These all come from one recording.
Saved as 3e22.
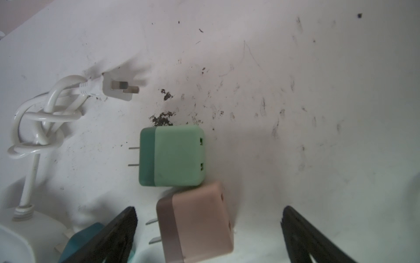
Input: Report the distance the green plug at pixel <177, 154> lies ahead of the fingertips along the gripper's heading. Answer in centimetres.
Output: 2.4 cm
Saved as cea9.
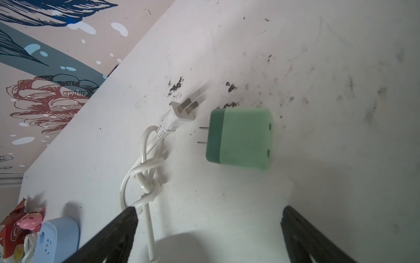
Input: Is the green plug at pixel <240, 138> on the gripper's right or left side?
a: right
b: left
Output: a
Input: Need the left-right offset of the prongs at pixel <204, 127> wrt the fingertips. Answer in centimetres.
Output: 0.4 cm to the left
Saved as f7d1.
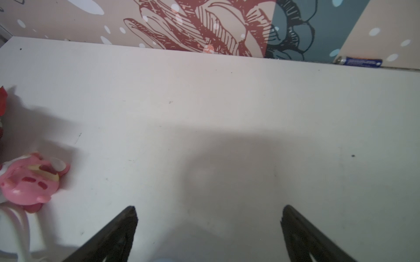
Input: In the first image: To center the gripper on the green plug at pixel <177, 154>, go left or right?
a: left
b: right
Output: a
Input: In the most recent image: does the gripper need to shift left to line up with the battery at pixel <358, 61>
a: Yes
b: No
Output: b
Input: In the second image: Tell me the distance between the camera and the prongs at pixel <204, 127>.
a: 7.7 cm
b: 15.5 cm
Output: b
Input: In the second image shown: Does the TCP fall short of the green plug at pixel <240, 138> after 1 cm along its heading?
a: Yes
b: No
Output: a
